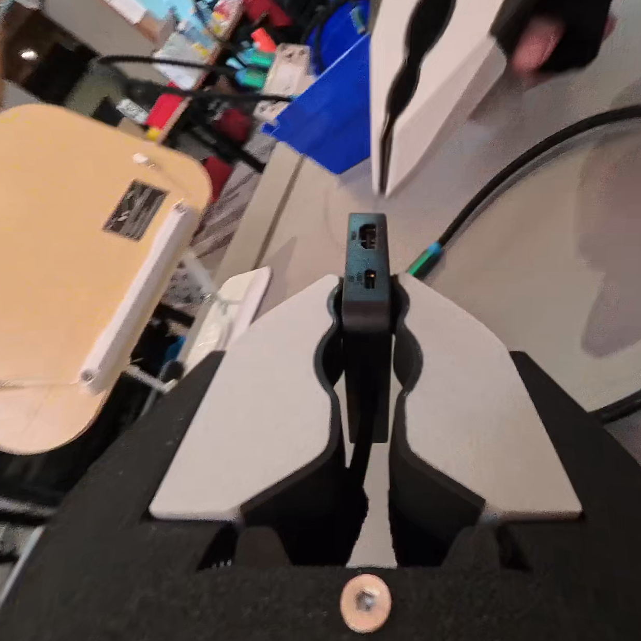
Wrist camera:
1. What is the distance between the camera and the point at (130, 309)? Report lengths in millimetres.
426 millimetres
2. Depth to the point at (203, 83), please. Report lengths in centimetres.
263.5 centimetres
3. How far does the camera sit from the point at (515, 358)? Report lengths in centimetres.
8.7 centimetres
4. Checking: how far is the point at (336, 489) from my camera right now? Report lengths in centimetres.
7.8 centimetres
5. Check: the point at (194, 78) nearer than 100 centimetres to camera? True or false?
False
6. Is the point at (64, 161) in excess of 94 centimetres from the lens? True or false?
False
